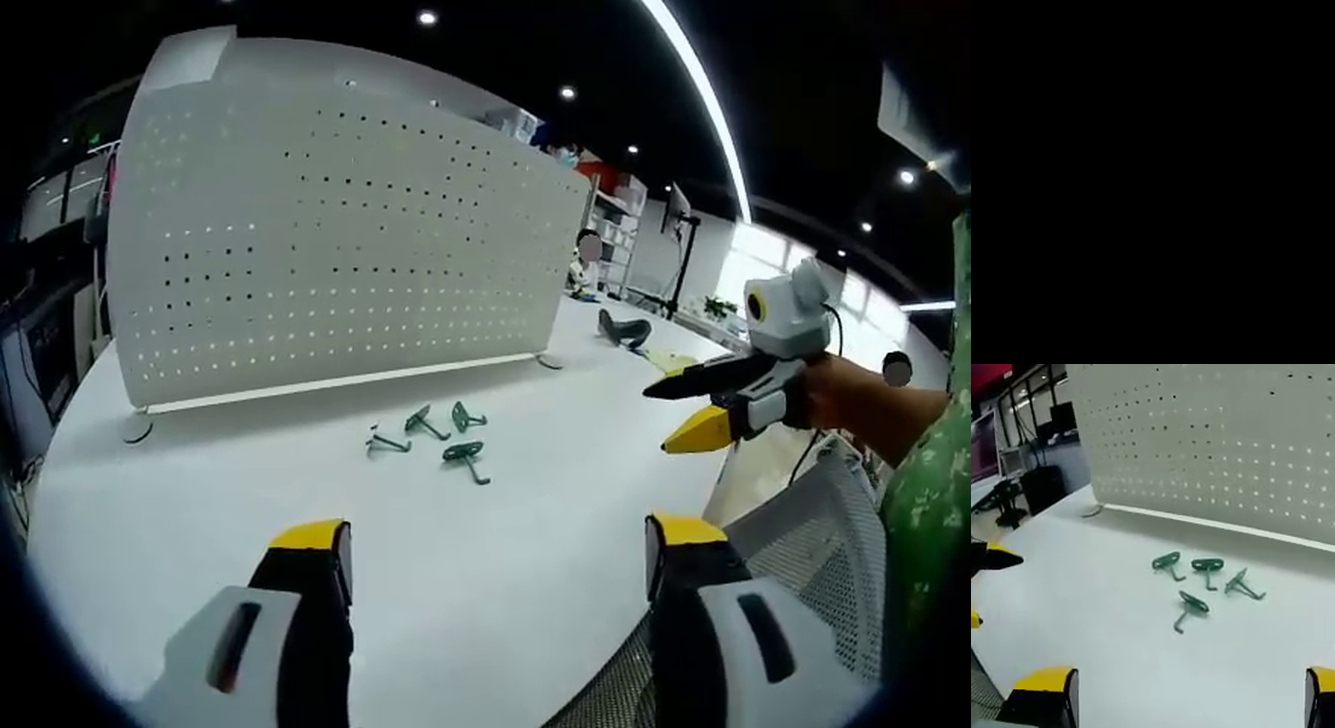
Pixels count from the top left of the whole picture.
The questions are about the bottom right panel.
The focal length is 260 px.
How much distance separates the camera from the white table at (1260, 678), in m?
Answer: 0.203
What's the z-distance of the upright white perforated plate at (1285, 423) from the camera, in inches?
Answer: 10.9
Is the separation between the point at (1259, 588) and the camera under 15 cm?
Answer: no
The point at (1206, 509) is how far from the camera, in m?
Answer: 0.439
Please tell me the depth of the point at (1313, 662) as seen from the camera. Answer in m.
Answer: 0.197
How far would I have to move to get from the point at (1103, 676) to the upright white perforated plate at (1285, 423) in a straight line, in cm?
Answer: 37.8
